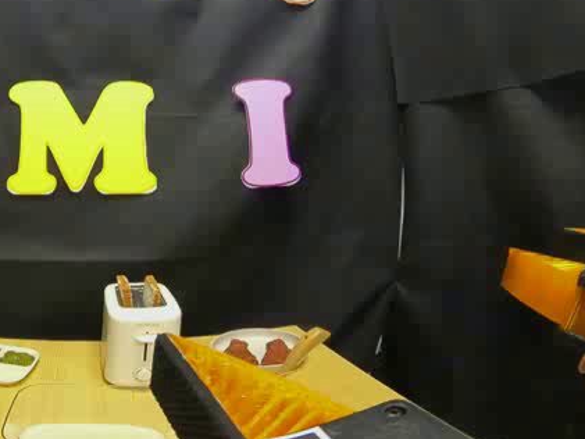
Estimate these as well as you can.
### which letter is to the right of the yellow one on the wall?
the purple letter i is to the right of the yellow m.

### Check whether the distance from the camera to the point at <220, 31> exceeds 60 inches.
no

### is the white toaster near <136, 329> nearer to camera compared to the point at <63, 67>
yes

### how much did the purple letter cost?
can't tell from the photo

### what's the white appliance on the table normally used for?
toasting bread

